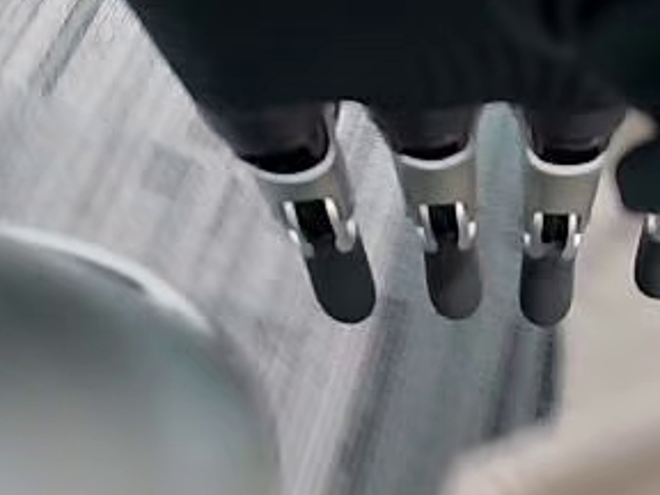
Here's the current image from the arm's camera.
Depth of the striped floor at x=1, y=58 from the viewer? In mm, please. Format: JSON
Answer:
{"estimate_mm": 698}
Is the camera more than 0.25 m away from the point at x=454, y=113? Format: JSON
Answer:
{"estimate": false}
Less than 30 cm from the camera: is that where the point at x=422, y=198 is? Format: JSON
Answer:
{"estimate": true}
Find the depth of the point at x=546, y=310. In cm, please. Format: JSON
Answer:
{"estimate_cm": 18.6}
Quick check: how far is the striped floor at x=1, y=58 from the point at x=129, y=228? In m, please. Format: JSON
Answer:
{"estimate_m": 0.176}
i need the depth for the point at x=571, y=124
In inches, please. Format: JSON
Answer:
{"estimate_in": 4.9}
